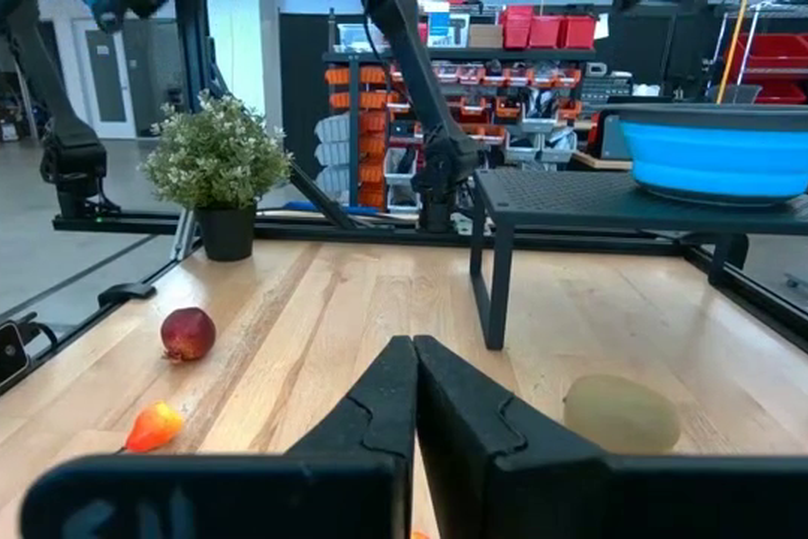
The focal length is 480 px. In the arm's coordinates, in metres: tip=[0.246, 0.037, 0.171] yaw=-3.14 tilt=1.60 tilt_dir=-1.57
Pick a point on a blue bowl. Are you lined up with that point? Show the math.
Blue bowl: pixel (721, 154)
Going straight down, the gripper lands: below the picture
Gap right in the picture ≈ 0.291 m
Gap up in the picture ≈ 0.318 m
Picture right, in the arm's axes = (cos(yaw), sin(yaw)) = (cos(-3.14), sin(-3.14)) = (-1.000, -0.002)
Picture up, in the arm's axes = (-sin(yaw), cos(yaw)) = (0.002, -1.000)
Move = gap right * picture right + gap up * picture up = 0.291 * (-1.000, -0.002) + 0.318 * (0.002, -1.000) = (-0.290, -0.319) m
Goal = tip + move = (0.246, 0.037) + (-0.290, -0.319) = (-0.044, -0.282) m
Length of the move = sqrt((-0.290)^2 + (-0.319)^2) = 0.431 m
Lined up (within 0.02 m)? 0.431 >= 0.02, so no
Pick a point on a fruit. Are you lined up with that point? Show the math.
Fruit: pixel (189, 331)
Going straight down, the gripper lands: below the picture
Gap right in the picture ≈ -0.165 m
Gap up in the picture ≈ 0.286 m
Picture right, in the arm's axes = (cos(yaw), sin(yaw)) = (cos(-3.14), sin(-3.14)) = (-1.000, -0.002)
Picture up, in the arm's axes = (-sin(yaw), cos(yaw)) = (0.002, -1.000)
Move = gap right * picture right + gap up * picture up = -0.165 * (-1.000, -0.002) + 0.286 * (0.002, -1.000) = (0.166, -0.286) m
Goal = tip + move = (0.246, 0.037) + (0.166, -0.286) = (0.412, -0.249) m
Length of the move = sqrt(0.166^2 + (-0.286)^2) = 0.331 m
Lined up (within 0.02 m)? 0.331 >= 0.02, so no
